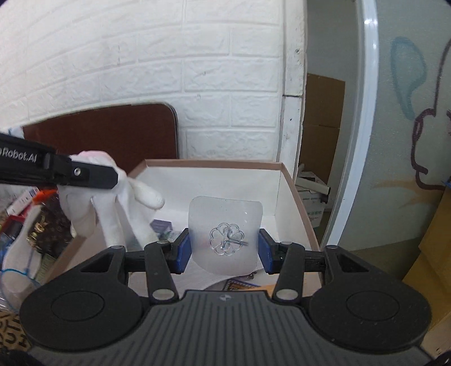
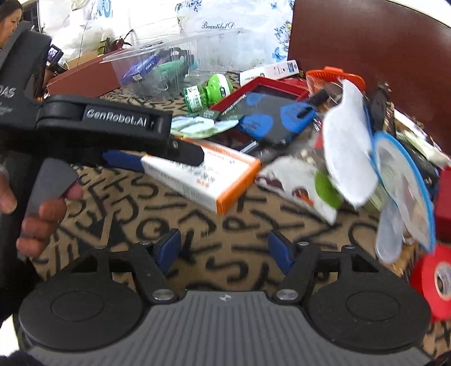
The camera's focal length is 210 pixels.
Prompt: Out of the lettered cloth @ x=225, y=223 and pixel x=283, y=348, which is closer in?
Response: pixel x=283, y=348

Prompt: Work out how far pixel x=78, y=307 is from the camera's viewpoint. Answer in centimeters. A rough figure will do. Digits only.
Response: 4

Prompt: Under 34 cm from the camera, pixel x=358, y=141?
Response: Yes.

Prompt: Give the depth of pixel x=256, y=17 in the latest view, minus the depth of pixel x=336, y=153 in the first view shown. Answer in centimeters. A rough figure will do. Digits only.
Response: -100

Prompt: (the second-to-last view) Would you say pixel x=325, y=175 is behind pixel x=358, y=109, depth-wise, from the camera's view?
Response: Yes.

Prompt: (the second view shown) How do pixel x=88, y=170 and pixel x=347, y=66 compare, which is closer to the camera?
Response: pixel x=88, y=170

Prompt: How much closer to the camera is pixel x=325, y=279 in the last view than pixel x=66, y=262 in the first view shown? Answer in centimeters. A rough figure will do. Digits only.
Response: 4

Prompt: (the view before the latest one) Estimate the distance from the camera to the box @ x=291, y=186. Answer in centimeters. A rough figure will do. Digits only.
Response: 30

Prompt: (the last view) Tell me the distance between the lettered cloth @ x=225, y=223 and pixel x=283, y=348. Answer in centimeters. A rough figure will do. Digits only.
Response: 14

